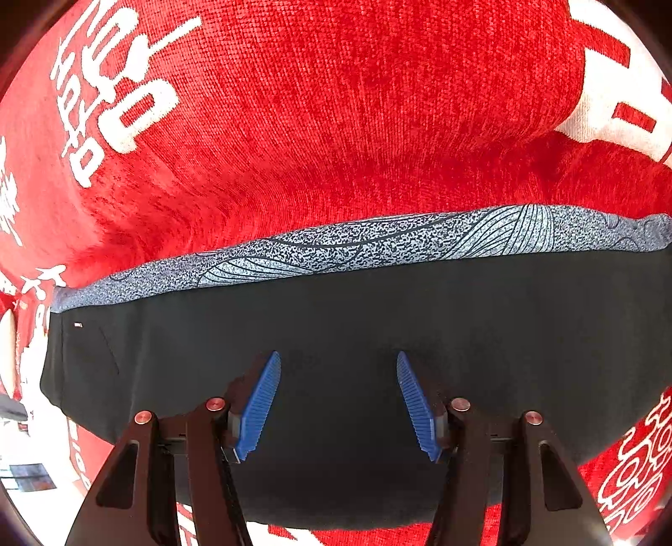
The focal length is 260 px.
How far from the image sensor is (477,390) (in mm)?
109

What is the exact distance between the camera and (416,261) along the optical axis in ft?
0.458

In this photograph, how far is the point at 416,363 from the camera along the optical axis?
0.331ft

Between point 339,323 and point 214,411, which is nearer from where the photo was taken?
point 214,411

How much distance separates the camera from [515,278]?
124 mm

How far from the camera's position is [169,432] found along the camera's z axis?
2.50 inches

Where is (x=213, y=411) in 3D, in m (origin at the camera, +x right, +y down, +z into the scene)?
(-0.040, 0.041, 0.073)

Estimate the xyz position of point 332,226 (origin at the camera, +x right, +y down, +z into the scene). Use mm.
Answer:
(0, -31, 130)

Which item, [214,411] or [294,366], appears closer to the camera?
[214,411]

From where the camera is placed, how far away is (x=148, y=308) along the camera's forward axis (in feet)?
0.542

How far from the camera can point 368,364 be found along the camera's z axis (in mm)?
126

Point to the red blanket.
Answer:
[357,126]

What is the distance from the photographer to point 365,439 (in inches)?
4.42

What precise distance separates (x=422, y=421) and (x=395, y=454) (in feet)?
0.152

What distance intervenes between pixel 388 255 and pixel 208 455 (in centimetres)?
12.3

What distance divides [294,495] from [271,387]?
70 millimetres

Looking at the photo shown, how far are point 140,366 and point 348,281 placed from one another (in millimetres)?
167

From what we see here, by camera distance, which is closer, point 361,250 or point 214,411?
point 214,411
